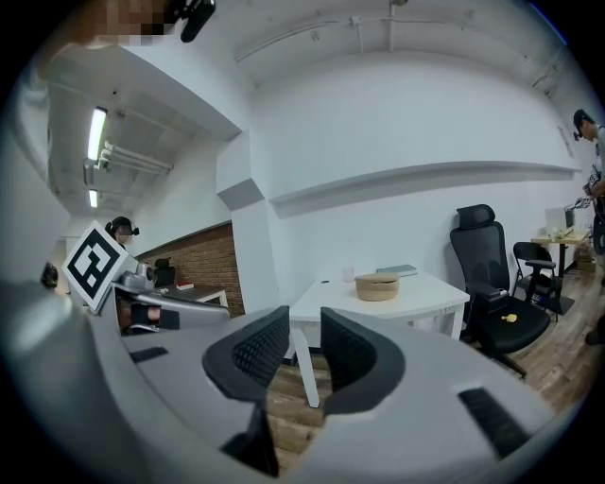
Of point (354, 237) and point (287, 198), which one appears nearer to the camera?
point (354, 237)

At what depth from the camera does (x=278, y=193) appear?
3.697 feet

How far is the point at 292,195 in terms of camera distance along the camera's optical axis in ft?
3.764

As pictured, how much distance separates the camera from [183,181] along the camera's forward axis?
5.637ft

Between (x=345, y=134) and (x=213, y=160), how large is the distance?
1.577 metres

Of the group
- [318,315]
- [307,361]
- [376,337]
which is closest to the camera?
[376,337]

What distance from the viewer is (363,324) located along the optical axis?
0.073 metres

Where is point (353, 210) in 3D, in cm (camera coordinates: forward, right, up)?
(109.1, 39.6, 21.2)

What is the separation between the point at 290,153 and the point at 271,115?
0.585 meters

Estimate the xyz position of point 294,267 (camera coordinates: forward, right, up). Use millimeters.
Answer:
(1239, -78, -276)

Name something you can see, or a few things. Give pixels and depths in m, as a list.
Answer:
- tan box [377,285]: 0.590 m

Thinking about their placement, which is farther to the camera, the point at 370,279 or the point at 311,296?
the point at 311,296

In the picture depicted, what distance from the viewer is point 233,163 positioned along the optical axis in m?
1.073

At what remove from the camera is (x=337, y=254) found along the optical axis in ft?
3.682

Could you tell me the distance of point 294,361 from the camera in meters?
1.036

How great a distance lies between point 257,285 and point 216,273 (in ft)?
2.798

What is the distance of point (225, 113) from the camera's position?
88.3cm

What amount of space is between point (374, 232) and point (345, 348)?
1105mm
